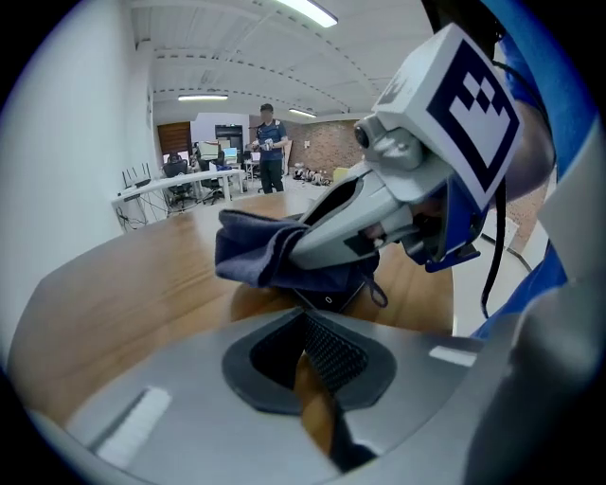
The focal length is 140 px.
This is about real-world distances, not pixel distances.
- Euclidean distance the spot at x=243, y=272 to the spot at x=320, y=337: 84 millimeters
- Euclidean distance the spot at x=390, y=170 to the spot at x=259, y=348: 141 millimeters
- Euclidean distance the spot at x=212, y=285 to the spot at x=380, y=364: 239 millimeters
- the spot at x=368, y=174 z-depth: 109 millimeters
- foreground pick, the spot at x=259, y=348 vs the spot at x=243, y=272: the spot at x=259, y=348
- sensor-to-spot at x=320, y=337 distance: 65 millimeters
- distance camera to the spot at x=390, y=170: 95 millimeters
